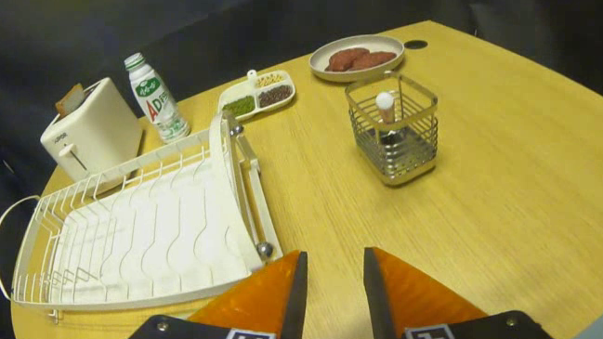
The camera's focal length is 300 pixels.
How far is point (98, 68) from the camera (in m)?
0.632
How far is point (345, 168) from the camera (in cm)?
36.8
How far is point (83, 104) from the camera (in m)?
0.386
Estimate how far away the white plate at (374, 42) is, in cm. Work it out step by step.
True span ≈ 19.6 cm
Opposite edges: (311, 69), (403, 46)
Span in pixels = √((403 - 311)² + (69 - 46)²) = 95 px
Depth = focal length × true span / span in pixels = 300 × 19.6 / 95 = 61.9 cm
